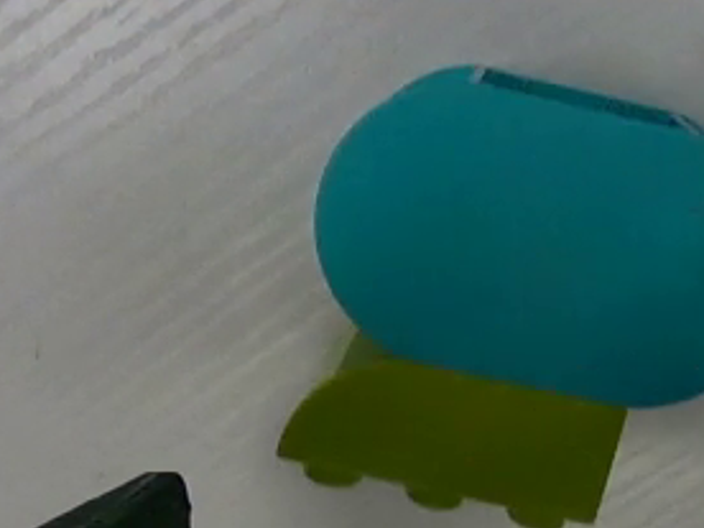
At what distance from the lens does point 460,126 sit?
12.7 centimetres

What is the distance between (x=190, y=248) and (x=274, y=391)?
28 millimetres

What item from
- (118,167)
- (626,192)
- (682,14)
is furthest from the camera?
(118,167)

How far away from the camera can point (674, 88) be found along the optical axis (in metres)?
0.151

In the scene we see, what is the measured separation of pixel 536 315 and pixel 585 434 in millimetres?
19

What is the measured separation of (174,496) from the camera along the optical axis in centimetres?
14.8

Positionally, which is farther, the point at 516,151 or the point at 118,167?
the point at 118,167

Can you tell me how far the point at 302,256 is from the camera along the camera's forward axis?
16.7 centimetres

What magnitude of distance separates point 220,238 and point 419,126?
0.053 m

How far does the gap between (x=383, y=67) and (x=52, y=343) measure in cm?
7.4

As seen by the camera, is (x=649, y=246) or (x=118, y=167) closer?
(x=649, y=246)

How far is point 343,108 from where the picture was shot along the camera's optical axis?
160 mm

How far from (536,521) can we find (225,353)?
0.204 feet

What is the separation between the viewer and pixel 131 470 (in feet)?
0.599

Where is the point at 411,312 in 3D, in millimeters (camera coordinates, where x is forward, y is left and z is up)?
(134, -8, -7)

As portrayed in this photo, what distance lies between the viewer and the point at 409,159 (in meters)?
0.129

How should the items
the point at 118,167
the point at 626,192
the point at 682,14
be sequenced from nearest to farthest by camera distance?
the point at 626,192 < the point at 682,14 < the point at 118,167

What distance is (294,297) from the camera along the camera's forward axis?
169 mm

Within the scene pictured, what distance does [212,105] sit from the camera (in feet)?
0.537

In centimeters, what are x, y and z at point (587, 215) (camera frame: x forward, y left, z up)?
(12.6, -3.0, 0.6)

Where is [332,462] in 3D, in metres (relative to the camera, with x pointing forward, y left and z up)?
(0.142, 0.003, -0.029)

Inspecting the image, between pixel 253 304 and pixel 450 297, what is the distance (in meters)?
0.048

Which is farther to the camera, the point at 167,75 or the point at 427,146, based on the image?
the point at 167,75
